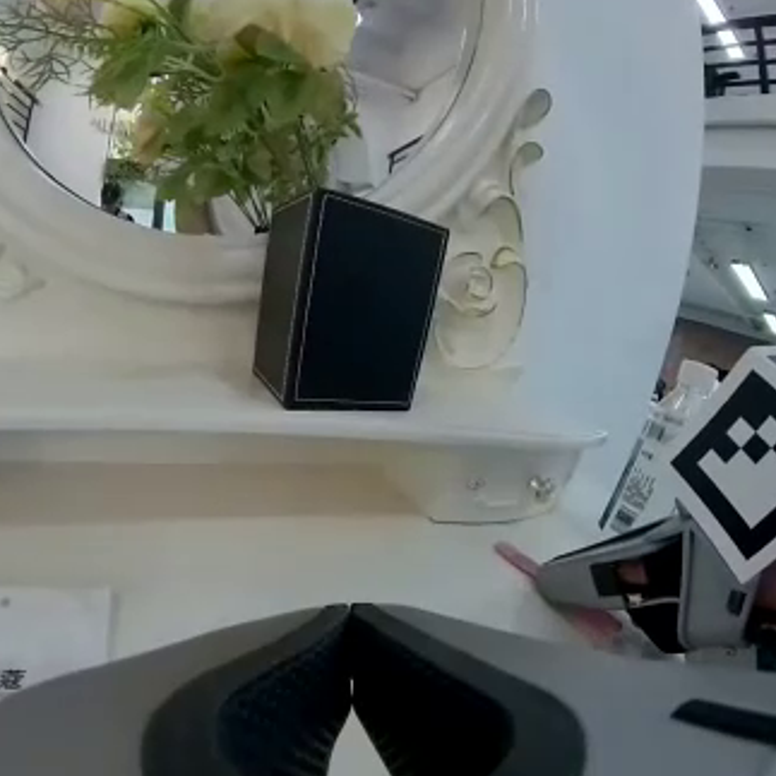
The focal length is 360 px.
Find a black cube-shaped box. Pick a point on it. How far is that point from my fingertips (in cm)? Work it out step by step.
Where the fingertips would meet: at (362, 601), depth ≈ 11.0 cm
Black cube-shaped box: at (351, 303), depth ≈ 19.0 cm
Forward = object depth - fingertip depth = 19.0 - 11.0 = 8.0 cm
Right of the fingertips ≈ 0.0 cm
Down from the fingertips ≈ -12.5 cm
Straight-line distance = √(forward² + right² + down²) = √(8.0² + 0.0² + (-12.5)²) = 14.8 cm
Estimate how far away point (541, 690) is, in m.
0.059
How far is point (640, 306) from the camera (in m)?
0.488
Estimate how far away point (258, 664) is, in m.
0.072
